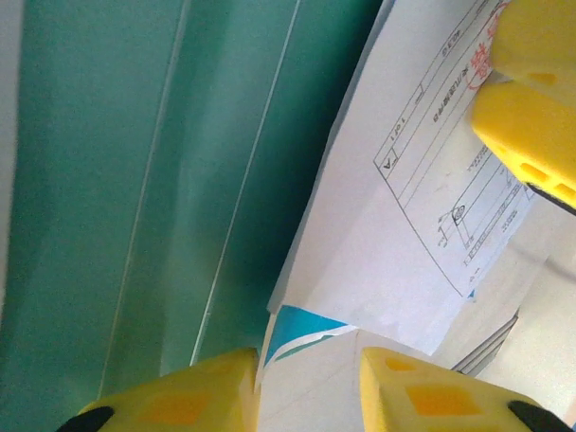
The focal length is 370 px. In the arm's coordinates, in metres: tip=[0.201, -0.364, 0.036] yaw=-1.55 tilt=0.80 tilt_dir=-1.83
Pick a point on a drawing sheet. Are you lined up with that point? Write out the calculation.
Drawing sheet: at (413, 212)
Where the gripper would land if it went straight down: (275, 334)
Error right in the image ≈ 0.065 m
Error up in the image ≈ 0.008 m
Image right, in the arm's axes = (cos(yaw), sin(yaw)) = (cos(-1.55), sin(-1.55)) = (0.021, -1.000)
Image up, in the arm's axes = (-sin(yaw), cos(yaw)) = (1.000, 0.021)
Move = error right × image right + error up × image up = 0.065 × (0.021, -1.000) + 0.008 × (1.000, 0.021) = (0.009, -0.065) m
Goal = tip + move = (0.201, -0.364) + (0.009, -0.065) = (0.210, -0.429) m
Distance to move = √(0.009² + (-0.065)²) = 0.066 m
Lined up (within 0.02 m)? 0.066 ≥ 0.02, so no
